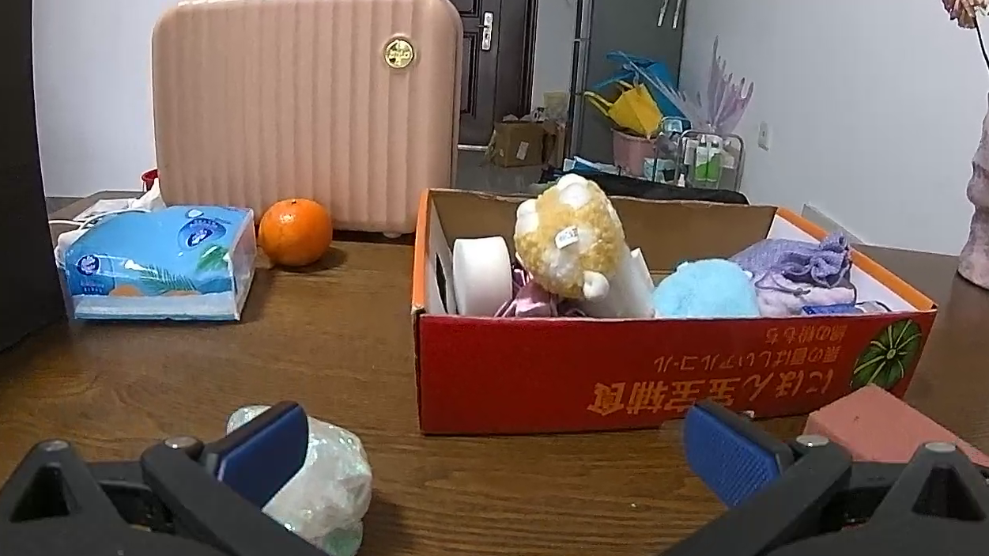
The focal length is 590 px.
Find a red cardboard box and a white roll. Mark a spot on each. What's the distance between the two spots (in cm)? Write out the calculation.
Red cardboard box: at (486, 373), depth ≈ 28.0 cm
White roll: at (482, 262), depth ≈ 37.7 cm
Offset in the image plane ≈ 5.3 cm
Depth offset = 37.7 - 28.0 = 9.7 cm
Distance = sqrt(offset in the image plane^2 + depth offset^2) = sqrt(5.3^2 + 9.7^2) = 11.1 cm
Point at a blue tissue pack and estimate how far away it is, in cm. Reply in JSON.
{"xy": [170, 262], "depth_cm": 36.2}
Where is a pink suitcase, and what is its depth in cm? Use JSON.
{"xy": [297, 84], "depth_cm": 49.4}
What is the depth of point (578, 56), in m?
2.949
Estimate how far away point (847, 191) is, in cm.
130.1
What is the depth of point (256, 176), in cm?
52.4
